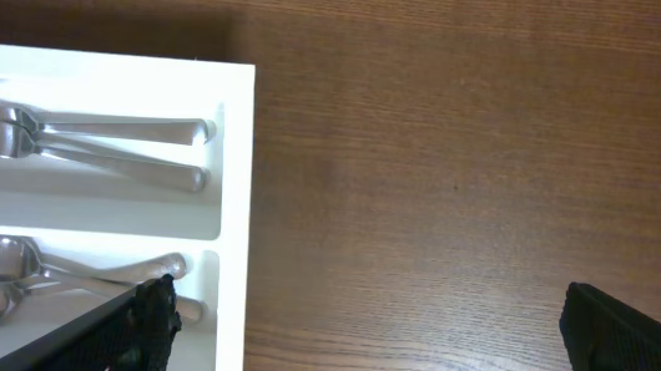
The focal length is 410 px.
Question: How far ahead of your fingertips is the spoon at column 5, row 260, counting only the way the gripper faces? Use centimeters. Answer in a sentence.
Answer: The remaining forward travel before the fingers are even with the spoon at column 5, row 260 is 16.8 cm.

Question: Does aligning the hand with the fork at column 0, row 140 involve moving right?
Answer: No.

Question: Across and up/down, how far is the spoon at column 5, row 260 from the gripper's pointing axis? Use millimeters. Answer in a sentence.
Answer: Aligning the claw with the spoon at column 5, row 260 in gripper coordinates takes 275 mm to the left and 129 mm down.

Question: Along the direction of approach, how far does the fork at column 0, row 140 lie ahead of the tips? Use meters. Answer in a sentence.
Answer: Along the gripper's pointing direction, the fork at column 0, row 140 lies ahead of the fingertips by 0.203 m.

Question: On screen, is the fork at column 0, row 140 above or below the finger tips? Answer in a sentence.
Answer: In the image, the fork at column 0, row 140 is above the finger tips.

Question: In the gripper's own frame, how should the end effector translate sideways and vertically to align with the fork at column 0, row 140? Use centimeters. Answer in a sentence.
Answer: The sideways and vertical offset from the gripper's axis to the fork at column 0, row 140 is 27.5 cm to the left and 4.5 cm down.

